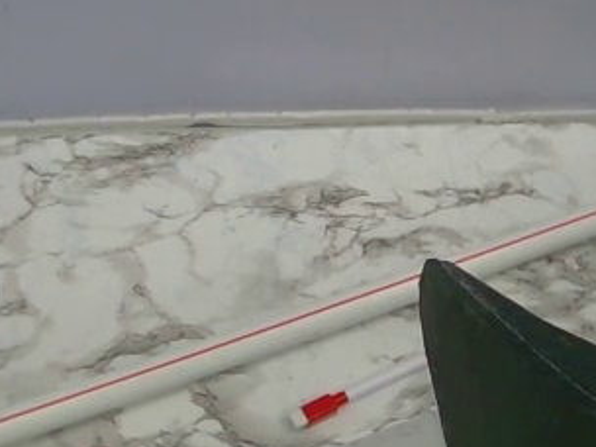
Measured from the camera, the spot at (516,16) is 62 centimetres away.
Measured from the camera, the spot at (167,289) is 58 centimetres away.
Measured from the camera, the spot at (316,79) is 66 centimetres away.
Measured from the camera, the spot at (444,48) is 64 centimetres away.
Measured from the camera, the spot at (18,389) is 53 centimetres away.
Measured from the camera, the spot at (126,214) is 62 centimetres away.
